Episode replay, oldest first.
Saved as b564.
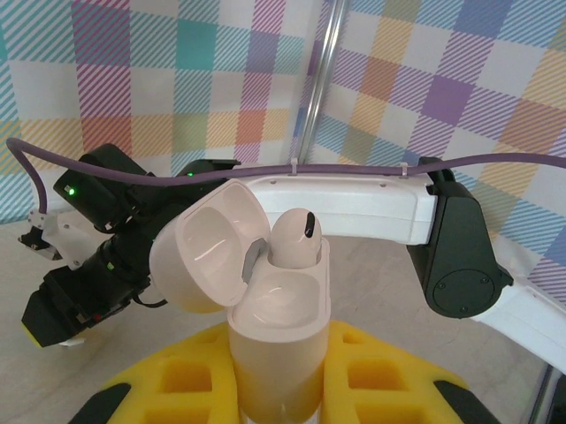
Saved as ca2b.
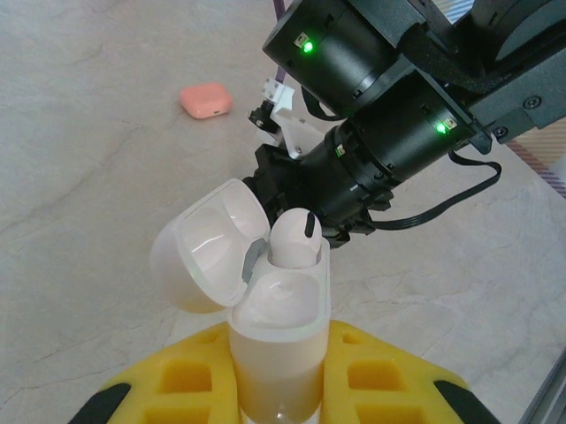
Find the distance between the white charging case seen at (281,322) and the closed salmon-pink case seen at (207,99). 37.7 centimeters
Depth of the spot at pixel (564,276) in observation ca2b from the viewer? 45.4 centimeters
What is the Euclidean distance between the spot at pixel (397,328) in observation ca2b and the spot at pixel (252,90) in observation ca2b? 34.5 centimeters
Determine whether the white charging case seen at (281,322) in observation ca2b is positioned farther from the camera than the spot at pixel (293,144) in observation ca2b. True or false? false
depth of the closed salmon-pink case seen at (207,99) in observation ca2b 40.2 centimeters
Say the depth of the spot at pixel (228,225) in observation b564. 8.9 centimeters
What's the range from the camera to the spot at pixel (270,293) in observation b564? 7.8 centimeters
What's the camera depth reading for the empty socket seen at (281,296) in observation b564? 7.7 centimeters
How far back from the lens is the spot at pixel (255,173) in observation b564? 31.4 centimeters
